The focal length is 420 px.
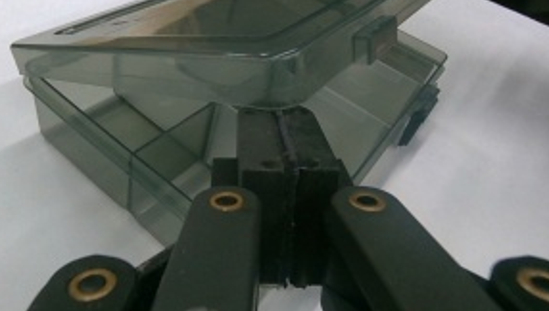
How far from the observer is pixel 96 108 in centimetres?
20.6

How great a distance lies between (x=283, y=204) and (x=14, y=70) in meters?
0.201

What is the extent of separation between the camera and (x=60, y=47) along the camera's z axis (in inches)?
5.78

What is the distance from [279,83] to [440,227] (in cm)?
15.8

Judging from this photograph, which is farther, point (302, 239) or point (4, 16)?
point (4, 16)

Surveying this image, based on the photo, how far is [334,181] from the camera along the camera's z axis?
0.077 metres

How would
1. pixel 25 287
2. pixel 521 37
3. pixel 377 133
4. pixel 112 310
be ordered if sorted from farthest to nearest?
pixel 521 37, pixel 377 133, pixel 25 287, pixel 112 310

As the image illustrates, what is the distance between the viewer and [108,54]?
0.127 metres

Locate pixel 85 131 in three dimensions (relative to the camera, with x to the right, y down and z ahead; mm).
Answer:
(-73, -9, 154)

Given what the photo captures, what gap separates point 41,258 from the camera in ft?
0.490

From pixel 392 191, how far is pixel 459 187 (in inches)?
1.73

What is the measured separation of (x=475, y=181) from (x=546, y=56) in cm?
22.3

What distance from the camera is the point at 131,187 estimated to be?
0.520ft

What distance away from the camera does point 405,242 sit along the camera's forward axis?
64 mm

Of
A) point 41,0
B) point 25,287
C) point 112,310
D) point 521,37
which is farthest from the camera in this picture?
point 521,37

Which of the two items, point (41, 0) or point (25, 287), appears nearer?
point (25, 287)

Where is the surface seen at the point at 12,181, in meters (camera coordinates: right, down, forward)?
(-0.111, 0.011, 0.165)

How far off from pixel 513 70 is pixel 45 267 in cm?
37.2

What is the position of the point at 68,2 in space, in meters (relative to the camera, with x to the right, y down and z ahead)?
(-0.140, -0.103, 0.263)

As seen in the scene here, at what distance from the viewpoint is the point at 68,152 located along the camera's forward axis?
0.176 metres

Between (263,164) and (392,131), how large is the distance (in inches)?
5.10

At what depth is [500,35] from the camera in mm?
406

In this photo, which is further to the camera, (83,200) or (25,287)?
(83,200)
